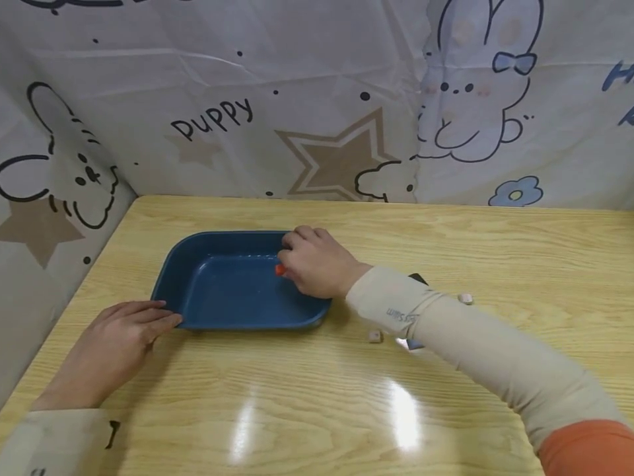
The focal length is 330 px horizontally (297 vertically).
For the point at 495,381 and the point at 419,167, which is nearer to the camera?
the point at 495,381

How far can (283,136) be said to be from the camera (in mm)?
518

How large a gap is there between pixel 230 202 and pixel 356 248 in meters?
0.272

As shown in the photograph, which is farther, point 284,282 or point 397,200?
point 397,200

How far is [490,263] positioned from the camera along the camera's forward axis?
0.512 metres

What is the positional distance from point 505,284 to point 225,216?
507mm

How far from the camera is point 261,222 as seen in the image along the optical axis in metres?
0.619

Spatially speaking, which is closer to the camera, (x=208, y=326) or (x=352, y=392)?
(x=352, y=392)

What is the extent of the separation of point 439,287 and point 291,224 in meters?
0.287

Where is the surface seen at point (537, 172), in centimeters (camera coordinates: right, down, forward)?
(37.4, -12.5, 51.7)

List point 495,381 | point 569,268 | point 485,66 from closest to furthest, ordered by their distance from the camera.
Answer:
point 495,381 → point 485,66 → point 569,268

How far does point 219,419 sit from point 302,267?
24.1cm

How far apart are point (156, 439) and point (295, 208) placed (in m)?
0.417

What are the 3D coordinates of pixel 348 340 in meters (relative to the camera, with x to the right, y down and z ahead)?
(0.046, 0.162, 0.466)

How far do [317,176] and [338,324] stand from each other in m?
0.277

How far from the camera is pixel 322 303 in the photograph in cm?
48.6

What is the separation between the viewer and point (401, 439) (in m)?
0.389

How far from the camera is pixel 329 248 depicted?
1.318 ft

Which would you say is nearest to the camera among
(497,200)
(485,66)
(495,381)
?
(495,381)

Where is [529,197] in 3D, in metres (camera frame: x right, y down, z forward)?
(0.390, -0.084, 0.561)

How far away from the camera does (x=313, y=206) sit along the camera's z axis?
0.627m

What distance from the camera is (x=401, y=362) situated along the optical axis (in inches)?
17.31

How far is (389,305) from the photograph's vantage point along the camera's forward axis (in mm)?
318
